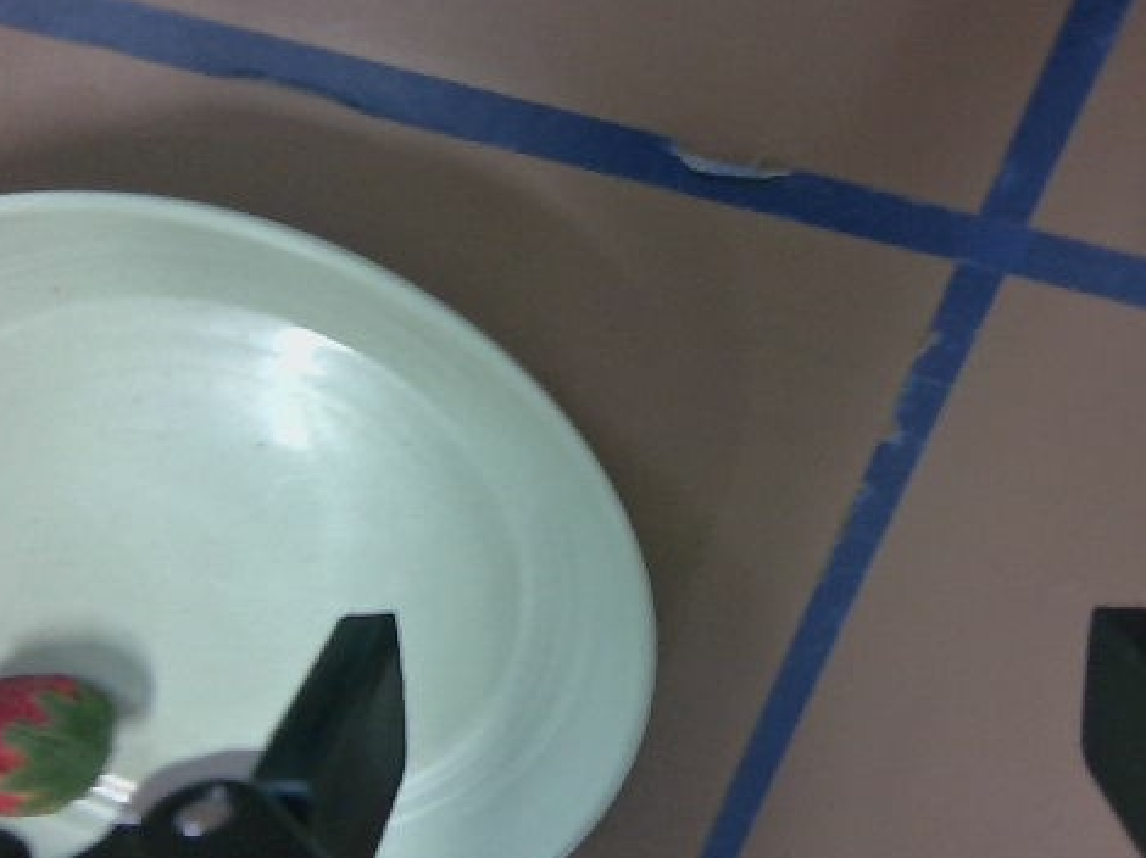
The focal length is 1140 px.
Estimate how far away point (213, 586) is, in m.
0.244
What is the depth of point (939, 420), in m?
0.232
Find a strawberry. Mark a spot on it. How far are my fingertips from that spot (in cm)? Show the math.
Where the fingertips would meet: at (739, 641), depth ≈ 15.9 cm
Strawberry: at (35, 739), depth ≈ 24.5 cm
Ahead = object depth − fingertip depth = 24.5 − 15.9 = 8.6 cm
Right of the fingertips ≈ -14.6 cm
Down from the fingertips ≈ 4.2 cm
Total distance = √(ahead² + right² + down²) = √(8.6² + (-14.6)² + 4.2²) = 17.5 cm
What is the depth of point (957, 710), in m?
0.267
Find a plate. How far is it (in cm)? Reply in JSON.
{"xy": [169, 435], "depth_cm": 22.6}
